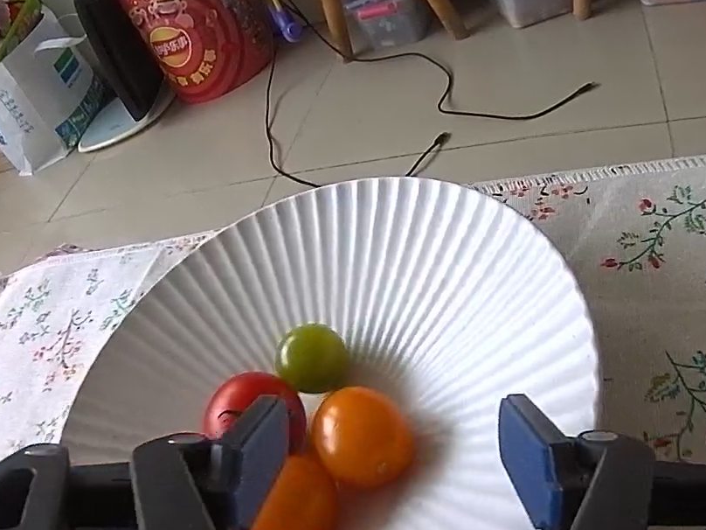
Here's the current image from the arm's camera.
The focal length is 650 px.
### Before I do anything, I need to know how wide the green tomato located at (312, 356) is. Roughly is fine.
Somewhere near 3 centimeters.

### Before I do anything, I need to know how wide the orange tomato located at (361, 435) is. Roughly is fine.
Somewhere near 3 centimeters.

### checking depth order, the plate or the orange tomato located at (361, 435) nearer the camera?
The orange tomato sits closer.

